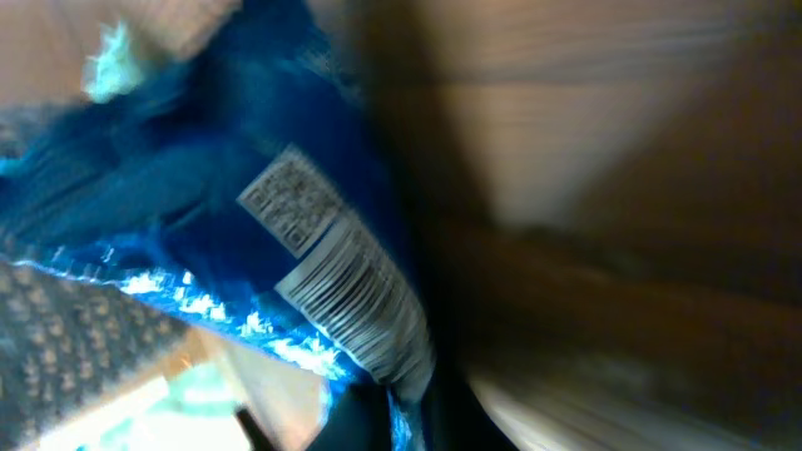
need width of the barcode located at (346,287)
=> 1.6 cm
What depth would a depth sensor at the camera report for the barcode located at (346,287)?
1: 6.5 cm
2: 4.4 cm
3: 9.7 cm
4: 14.3 cm
=> 1: 6.5 cm
